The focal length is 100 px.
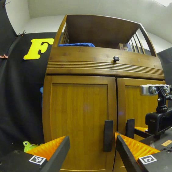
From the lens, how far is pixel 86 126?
319 millimetres

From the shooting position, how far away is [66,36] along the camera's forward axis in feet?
2.21

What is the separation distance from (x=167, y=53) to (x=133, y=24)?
960 millimetres

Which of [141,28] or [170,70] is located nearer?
[141,28]

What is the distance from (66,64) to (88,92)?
15.5 centimetres

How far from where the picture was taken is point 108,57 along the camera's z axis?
1.321ft

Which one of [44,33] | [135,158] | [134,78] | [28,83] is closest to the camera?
[135,158]

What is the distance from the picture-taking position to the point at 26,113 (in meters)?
0.70

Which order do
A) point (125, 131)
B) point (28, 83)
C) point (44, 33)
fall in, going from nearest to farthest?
point (125, 131), point (28, 83), point (44, 33)

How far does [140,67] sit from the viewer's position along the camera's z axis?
0.40 meters

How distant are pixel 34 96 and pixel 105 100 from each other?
0.65 meters

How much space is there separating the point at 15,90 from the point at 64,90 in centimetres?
67.4

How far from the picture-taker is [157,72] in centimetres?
39.5

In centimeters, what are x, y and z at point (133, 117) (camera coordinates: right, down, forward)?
(18.6, 13.8, 33.5)

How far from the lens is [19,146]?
0.59 metres

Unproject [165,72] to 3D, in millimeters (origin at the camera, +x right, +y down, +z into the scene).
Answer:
(1139, -249, 1057)

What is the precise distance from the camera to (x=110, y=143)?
0.28 metres

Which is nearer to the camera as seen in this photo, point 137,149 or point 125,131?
point 137,149

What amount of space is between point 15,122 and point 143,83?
3.288 ft

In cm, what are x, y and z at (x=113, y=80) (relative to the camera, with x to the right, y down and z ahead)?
(10.6, -2.6, 36.8)

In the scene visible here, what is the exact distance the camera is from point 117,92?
365 mm

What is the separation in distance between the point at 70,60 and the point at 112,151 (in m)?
0.45

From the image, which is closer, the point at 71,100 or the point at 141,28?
the point at 71,100
